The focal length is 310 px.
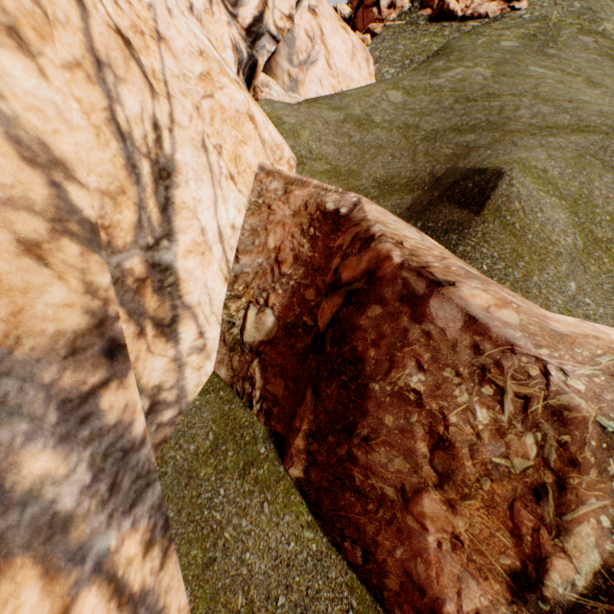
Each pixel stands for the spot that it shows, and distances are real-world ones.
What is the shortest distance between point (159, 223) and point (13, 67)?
2.60 metres

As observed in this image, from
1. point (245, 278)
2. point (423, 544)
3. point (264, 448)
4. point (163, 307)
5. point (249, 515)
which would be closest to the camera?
point (423, 544)

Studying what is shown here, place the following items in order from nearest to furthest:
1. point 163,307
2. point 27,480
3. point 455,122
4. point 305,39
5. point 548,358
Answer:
1. point 27,480
2. point 548,358
3. point 163,307
4. point 455,122
5. point 305,39

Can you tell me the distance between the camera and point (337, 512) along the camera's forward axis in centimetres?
380

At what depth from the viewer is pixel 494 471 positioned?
3.14m

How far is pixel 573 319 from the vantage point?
4.76 meters

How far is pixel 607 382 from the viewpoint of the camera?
325cm

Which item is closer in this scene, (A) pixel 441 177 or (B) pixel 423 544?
(B) pixel 423 544

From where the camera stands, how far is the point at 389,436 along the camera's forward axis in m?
3.65

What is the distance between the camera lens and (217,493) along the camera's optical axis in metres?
4.43

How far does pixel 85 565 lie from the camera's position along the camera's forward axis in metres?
2.54

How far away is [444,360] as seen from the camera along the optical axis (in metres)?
3.62

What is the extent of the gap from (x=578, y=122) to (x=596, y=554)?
10.6 meters

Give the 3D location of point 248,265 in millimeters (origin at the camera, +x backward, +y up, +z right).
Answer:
(-6941, 944, -1312)

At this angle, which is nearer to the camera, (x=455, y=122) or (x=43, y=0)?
(x=43, y=0)

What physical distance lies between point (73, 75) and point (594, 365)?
6.87 metres

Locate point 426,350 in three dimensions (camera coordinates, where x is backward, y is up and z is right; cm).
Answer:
(-372, -53, 145)

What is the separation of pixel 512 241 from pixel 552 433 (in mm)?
3840

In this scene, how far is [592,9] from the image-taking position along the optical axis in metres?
22.0

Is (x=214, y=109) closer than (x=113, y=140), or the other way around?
(x=113, y=140)

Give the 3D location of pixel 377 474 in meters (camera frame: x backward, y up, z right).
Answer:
(-3.62, -1.98, 0.83)

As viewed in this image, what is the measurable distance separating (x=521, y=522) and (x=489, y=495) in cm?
31

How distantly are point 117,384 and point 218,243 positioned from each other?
401 cm
